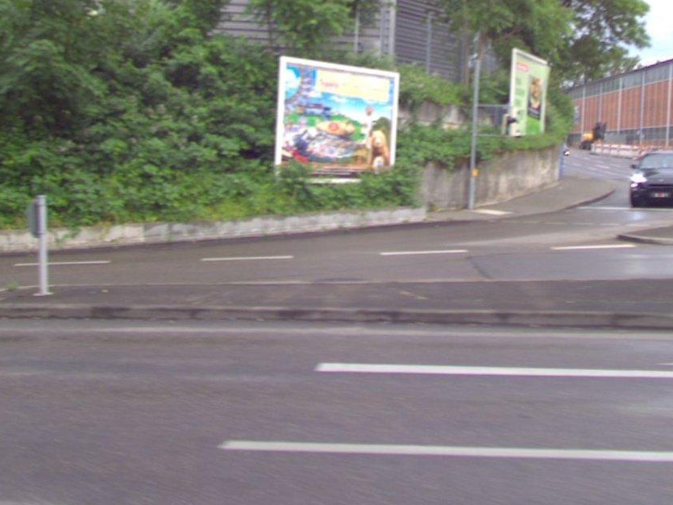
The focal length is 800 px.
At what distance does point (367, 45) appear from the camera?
2728 cm

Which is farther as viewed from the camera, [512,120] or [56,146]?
[512,120]

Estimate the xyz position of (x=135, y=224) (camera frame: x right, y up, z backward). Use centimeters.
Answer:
(-403, 56, -1655)

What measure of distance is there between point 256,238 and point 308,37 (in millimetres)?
6023

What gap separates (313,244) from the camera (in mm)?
17277

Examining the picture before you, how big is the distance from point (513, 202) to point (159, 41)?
12519mm

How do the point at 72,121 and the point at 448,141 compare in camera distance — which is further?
the point at 448,141

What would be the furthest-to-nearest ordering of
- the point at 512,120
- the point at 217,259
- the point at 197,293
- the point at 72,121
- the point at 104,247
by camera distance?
1. the point at 512,120
2. the point at 72,121
3. the point at 104,247
4. the point at 217,259
5. the point at 197,293

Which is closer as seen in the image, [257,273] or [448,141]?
[257,273]

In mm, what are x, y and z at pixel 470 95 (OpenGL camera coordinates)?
(4706, 5322, -27596)

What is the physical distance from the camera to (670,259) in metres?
12.5

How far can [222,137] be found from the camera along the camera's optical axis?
19.1 m

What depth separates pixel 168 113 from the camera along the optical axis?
19.4m

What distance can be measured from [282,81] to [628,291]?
1131 centimetres

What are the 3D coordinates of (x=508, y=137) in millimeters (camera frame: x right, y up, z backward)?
(5788, 3758, -26572)

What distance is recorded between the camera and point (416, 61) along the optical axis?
81.5 ft

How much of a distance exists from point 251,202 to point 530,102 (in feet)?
46.1

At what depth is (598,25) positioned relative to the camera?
39.8 meters

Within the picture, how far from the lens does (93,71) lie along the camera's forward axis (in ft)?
57.2

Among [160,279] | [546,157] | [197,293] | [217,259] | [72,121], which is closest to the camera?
[197,293]

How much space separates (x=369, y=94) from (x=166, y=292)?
11.7m

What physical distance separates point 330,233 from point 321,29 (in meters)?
5.69

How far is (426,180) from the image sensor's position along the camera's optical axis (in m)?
22.2
